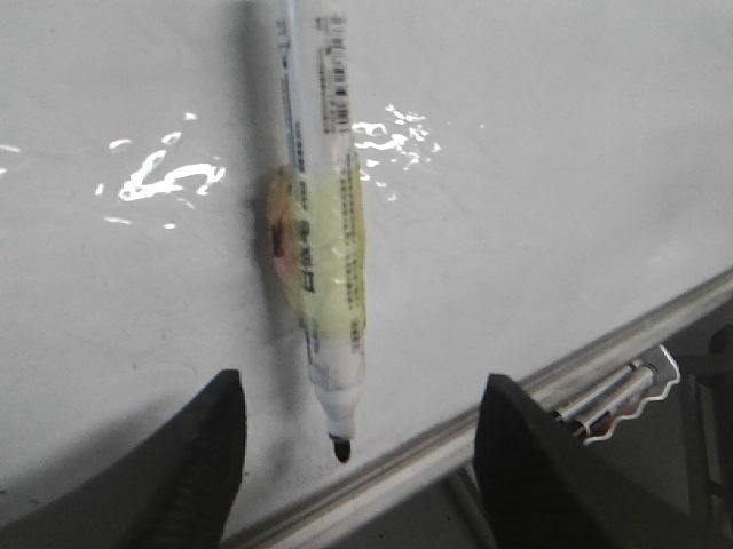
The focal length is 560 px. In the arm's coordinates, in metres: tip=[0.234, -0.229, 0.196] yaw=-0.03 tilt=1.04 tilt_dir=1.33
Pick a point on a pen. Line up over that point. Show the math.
Pen: pixel (314, 203)
Spot straight below the gripper: (267, 501)
Gap right in the picture ≈ -0.017 m (as if seen from straight overhead; perspective puts the point's pixel right of the landing spot)
Gap up in the picture ≈ 0.044 m
Picture right, in the arm's axes = (cos(yaw), sin(yaw)) = (cos(-0.03), sin(-0.03)) = (1.000, -0.030)
Picture up, in the arm's axes = (-sin(yaw), cos(yaw)) = (0.030, 1.000)
Move = gap right · picture right + gap up · picture up = -0.017 · (1.000, -0.030) + 0.044 · (0.030, 1.000) = (-0.016, 0.045) m
New position = tip + move = (0.234, -0.229) + (-0.016, 0.045) = (0.218, -0.184) m
Distance to move = √((-0.016)² + 0.045²) = 0.048 m
Lined up to begin with (within 0.02 m)? 0.048 ≥ 0.02, so no
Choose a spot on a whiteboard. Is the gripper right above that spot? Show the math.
Whiteboard: pixel (545, 142)
Spot straight below the gripper: (267, 501)
Gap right in the picture ≈ 0.079 m
Gap up in the picture ≈ 0.127 m
Picture right, in the arm's axes = (cos(yaw), sin(yaw)) = (cos(-0.03), sin(-0.03)) = (1.000, -0.030)
Picture up, in the arm's axes = (-sin(yaw), cos(yaw)) = (0.030, 1.000)
Move = gap right · picture right + gap up · picture up = 0.079 · (1.000, -0.030) + 0.127 · (0.030, 1.000) = (0.083, 0.125) m
New position = tip + move = (0.234, -0.229) + (0.083, 0.125) = (0.317, -0.104) m
Distance to move = √(0.083² + 0.125²) = 0.150 m
Lined up (within 0.02 m)? 0.150 ≥ 0.02, so no
